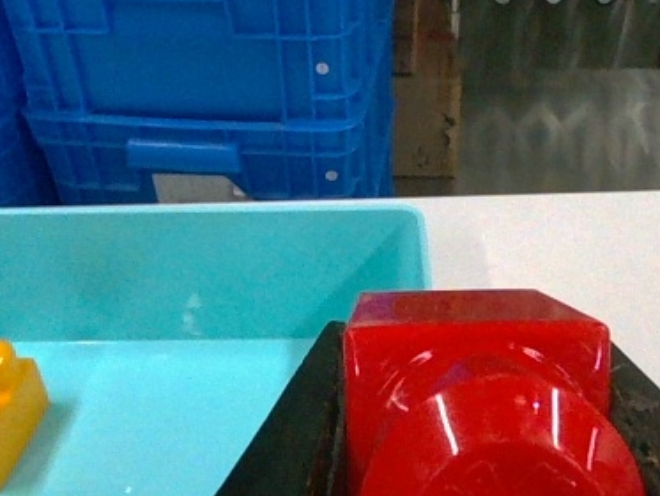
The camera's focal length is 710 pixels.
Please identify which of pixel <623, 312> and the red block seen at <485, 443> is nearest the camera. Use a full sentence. Measured from the camera, the closer of pixel <623, 312> and the red block seen at <485, 443> is the red block seen at <485, 443>.
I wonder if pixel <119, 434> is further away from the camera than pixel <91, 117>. no
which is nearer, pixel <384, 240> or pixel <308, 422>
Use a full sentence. Of the two, pixel <384, 240> and pixel <308, 422>, the one nearest the camera is pixel <308, 422>.
